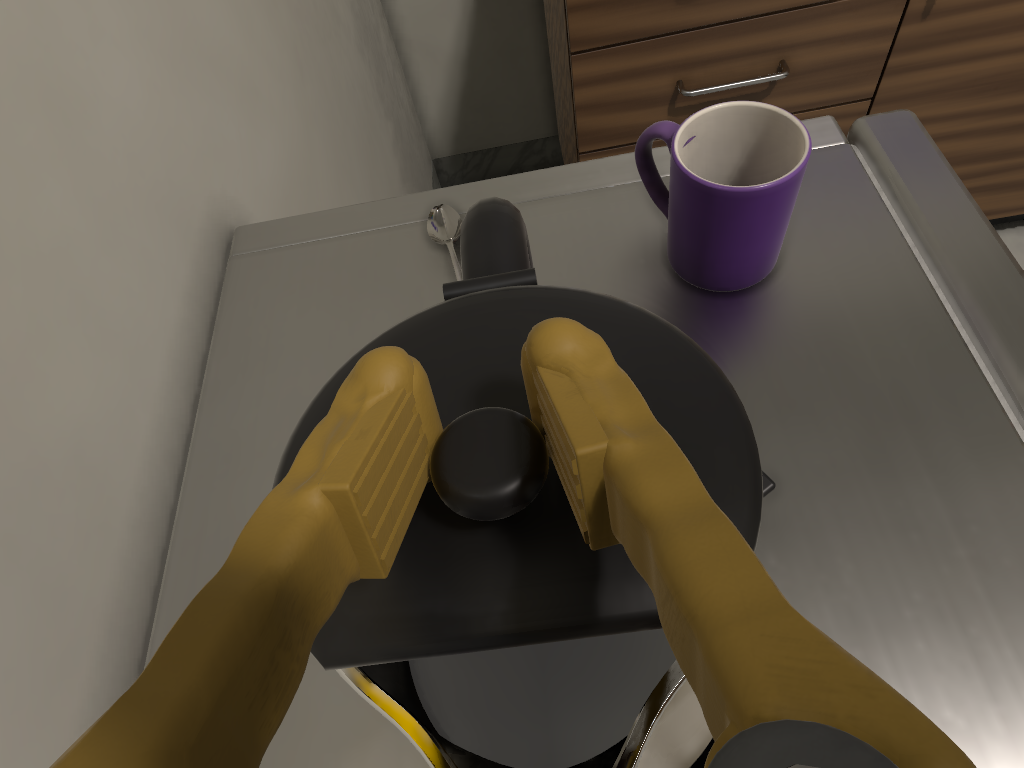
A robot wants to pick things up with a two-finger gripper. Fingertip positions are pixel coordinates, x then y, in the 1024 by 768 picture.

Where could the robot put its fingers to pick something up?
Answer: [[661, 178], [810, 189]]

